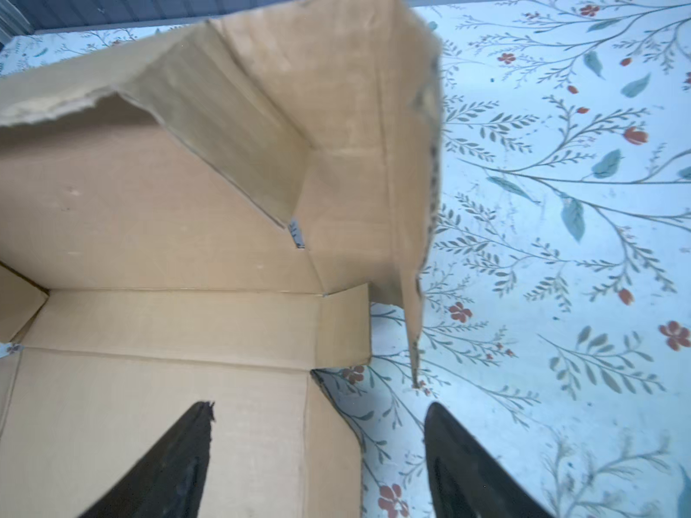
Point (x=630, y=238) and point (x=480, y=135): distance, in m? 0.132 m
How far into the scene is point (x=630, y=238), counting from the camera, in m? 0.233 m
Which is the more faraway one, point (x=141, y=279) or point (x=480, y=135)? Point (x=480, y=135)
